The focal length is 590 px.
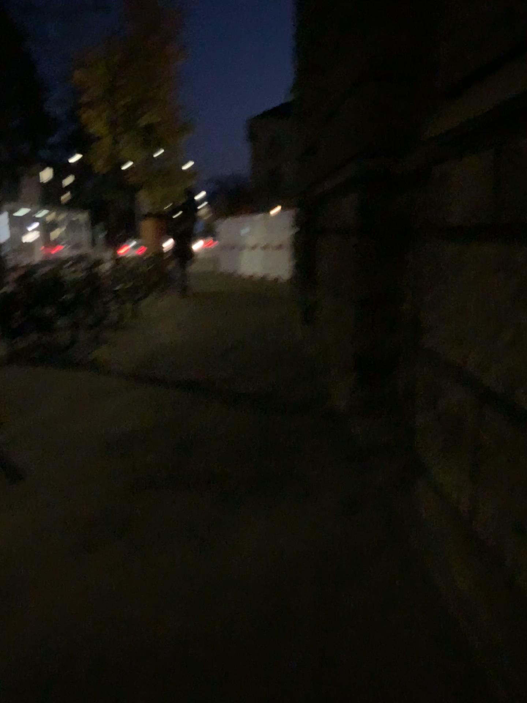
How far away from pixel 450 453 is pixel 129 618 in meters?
1.33

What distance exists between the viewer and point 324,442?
12.3ft

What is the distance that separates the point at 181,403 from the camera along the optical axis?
469 cm

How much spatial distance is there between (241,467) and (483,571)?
65.8 inches

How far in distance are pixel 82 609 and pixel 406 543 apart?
1332mm

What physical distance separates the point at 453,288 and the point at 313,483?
142cm

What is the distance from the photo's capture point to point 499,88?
1849 millimetres

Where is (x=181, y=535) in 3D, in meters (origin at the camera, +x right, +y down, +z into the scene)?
(-0.37, 0.86, 2.65)

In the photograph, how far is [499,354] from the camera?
6.06 ft

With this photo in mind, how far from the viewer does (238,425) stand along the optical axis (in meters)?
4.14

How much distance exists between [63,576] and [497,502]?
1670 mm

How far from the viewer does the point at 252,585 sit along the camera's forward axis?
2271 millimetres

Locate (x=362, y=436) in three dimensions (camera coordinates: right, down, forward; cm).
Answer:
(64, 59, 377)

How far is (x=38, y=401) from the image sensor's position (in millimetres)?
4891

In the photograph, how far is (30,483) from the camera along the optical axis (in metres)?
3.25

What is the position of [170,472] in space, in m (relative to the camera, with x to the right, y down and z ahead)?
(-0.53, 0.73, 3.36)

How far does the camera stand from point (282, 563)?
2.42m
